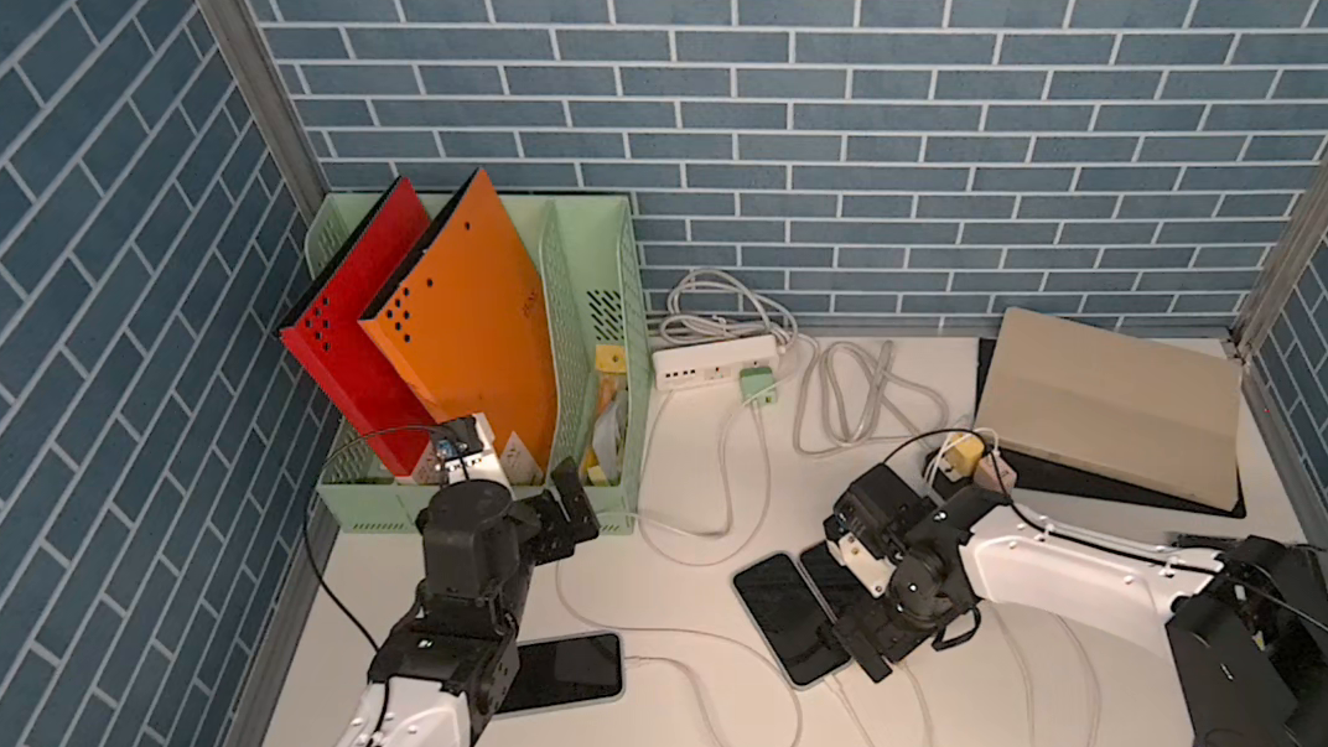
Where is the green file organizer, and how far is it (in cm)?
(336, 223), 100.2 cm
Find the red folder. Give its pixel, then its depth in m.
(330, 331), 0.840 m
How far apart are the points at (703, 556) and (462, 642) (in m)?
0.410
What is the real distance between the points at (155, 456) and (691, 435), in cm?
54.8
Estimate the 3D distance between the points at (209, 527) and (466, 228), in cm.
38.8
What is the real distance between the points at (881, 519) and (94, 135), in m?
0.719
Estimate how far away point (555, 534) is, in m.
0.764
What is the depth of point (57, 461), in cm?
70.8
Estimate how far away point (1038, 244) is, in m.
1.160
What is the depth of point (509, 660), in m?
0.642
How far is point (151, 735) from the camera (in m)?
0.818
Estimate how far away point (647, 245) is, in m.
1.165
